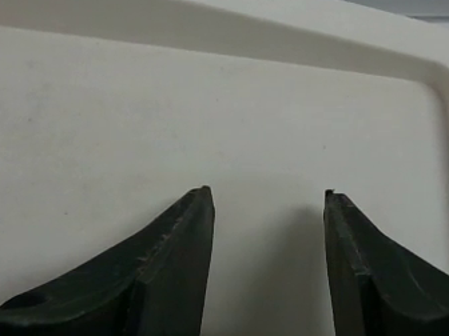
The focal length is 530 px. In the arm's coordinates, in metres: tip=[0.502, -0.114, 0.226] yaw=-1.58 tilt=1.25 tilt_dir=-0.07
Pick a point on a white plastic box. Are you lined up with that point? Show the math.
White plastic box: pixel (58, 79)
Going straight down, the gripper lands at: (259, 219)
Gap right in the image ≈ -0.066 m
Gap up in the image ≈ 0.043 m
Image right, in the arm's axes = (cos(yaw), sin(yaw)) = (cos(-1.58), sin(-1.58)) = (-0.009, -1.000)
Image up, in the arm's axes = (-sin(yaw), cos(yaw)) = (1.000, -0.009)
Move = gap right * image right + gap up * image up = -0.066 * (-0.009, -1.000) + 0.043 * (1.000, -0.009) = (0.044, 0.066) m
Goal = tip + move = (0.502, -0.114) + (0.044, 0.066) = (0.546, -0.048) m
Distance to move = sqrt(0.044^2 + 0.066^2) = 0.079 m
Lined up (within 0.02 m)? 0.079 >= 0.02, so no
